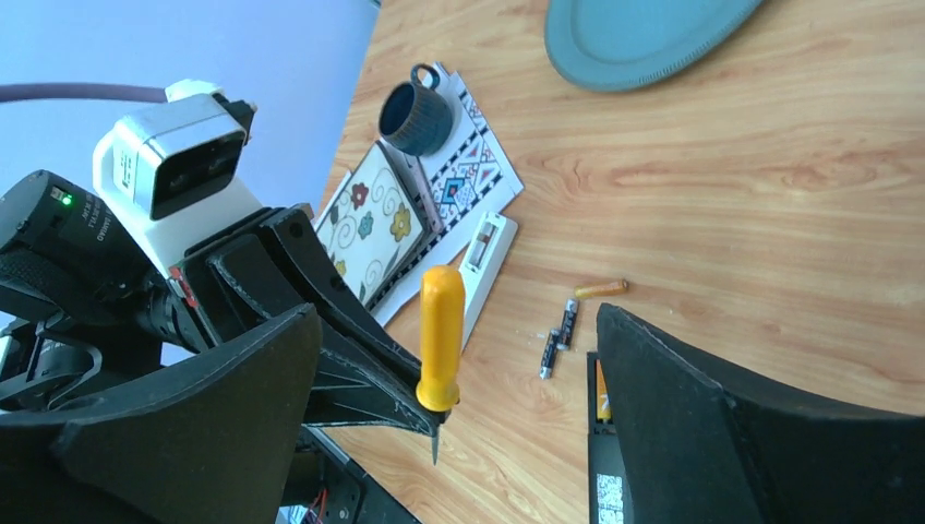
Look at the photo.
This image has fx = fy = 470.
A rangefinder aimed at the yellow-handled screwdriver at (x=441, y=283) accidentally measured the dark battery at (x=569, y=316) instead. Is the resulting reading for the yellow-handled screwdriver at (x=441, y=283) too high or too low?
Too high
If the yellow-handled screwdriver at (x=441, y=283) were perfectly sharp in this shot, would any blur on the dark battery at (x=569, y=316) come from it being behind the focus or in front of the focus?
Behind the focus
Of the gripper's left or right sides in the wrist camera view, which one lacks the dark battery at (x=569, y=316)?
Left
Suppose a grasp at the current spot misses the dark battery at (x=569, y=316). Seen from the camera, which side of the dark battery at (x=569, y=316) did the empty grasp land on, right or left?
Left
